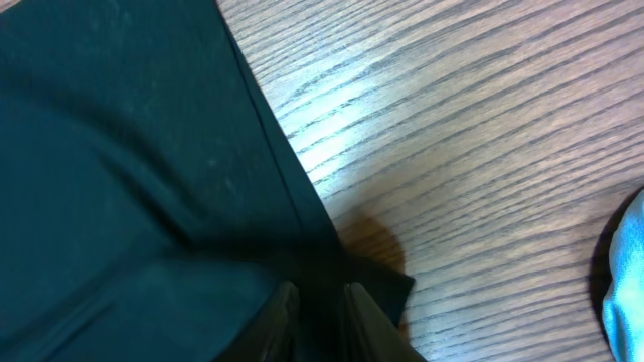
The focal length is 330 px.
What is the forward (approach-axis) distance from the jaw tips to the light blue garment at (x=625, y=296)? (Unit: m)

Approximately 0.042 meters

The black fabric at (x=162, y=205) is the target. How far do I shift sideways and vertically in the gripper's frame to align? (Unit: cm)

Left: 9.6 centimeters, then down: 2.5 centimeters

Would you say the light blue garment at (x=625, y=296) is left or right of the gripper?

Right

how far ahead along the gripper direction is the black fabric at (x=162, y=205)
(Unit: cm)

Approximately 10.1 centimeters

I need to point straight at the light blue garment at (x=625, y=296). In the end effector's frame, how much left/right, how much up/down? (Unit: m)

Right: 0.140 meters, then down: 0.039 meters

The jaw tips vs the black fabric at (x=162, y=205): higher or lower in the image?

Lower

